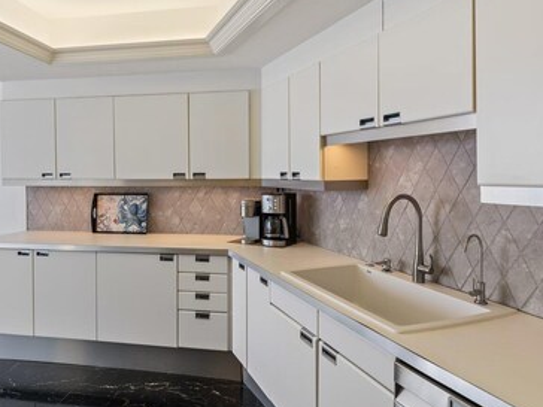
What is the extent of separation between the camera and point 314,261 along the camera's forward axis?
8.68ft

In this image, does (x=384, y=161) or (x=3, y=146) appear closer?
(x=384, y=161)

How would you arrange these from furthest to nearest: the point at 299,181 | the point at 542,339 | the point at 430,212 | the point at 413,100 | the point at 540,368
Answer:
1. the point at 299,181
2. the point at 430,212
3. the point at 413,100
4. the point at 542,339
5. the point at 540,368

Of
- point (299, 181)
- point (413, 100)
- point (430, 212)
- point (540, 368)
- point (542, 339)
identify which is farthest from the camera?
point (299, 181)

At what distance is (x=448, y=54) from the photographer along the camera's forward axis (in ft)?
5.24

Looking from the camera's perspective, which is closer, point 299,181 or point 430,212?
point 430,212

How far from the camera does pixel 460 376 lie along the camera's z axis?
117cm

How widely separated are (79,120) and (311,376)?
2.80m

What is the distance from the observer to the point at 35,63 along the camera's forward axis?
315 centimetres

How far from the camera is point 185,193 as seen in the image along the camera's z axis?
12.5ft

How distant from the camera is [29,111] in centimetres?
370

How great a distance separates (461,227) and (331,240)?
1.16 meters

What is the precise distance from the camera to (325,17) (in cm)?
231

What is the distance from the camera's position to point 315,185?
8.81 feet

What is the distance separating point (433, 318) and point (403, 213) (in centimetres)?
57

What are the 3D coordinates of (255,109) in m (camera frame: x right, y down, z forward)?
(-0.12, -0.74, 3.46)

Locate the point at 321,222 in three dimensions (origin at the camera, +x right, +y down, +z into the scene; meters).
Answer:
(0.35, 0.13, 3.18)

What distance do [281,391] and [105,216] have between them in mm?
2327

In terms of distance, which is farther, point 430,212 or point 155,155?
point 155,155

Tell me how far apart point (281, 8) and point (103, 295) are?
2.35 meters

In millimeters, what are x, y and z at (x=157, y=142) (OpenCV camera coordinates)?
(-912, -493, 3534)

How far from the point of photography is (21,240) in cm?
345

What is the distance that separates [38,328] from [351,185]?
2.55 meters
